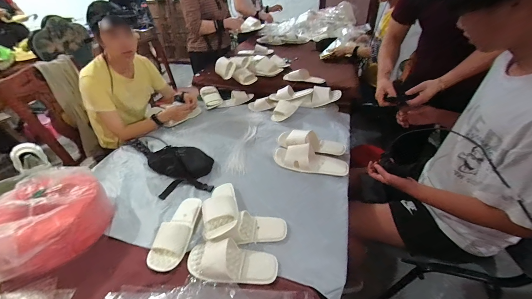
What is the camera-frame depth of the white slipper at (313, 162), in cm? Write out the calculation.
Edge pixels: (273, 156), (348, 165)
True span across the line of sight ~ 28.9 cm
Span in pixels = sqrt((348 - 273)**2 + (165 - 156)**2) = 76 px
Focal length ~ 230 px
Depth = focal length * true span / span in pixels = 230 * 28.9 / 76 = 87.5 cm
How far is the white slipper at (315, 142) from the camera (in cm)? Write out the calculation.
Edge pixels: (278, 137), (346, 147)
True span across the line of sight ~ 27.8 cm
Span in pixels = sqrt((346 - 278)**2 + (147 - 137)**2) = 69 px
Depth = focal length * true span / span in pixels = 230 * 27.8 / 69 = 92.7 cm
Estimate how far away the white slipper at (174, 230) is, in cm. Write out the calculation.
Edge pixels: (190, 198), (159, 272)
True span across the line of sight ~ 23.3 cm
Span in pixels = sqrt((190 - 159)**2 + (272 - 198)**2) = 80 px
Depth = focal length * true span / span in pixels = 230 * 23.3 / 80 = 67.0 cm
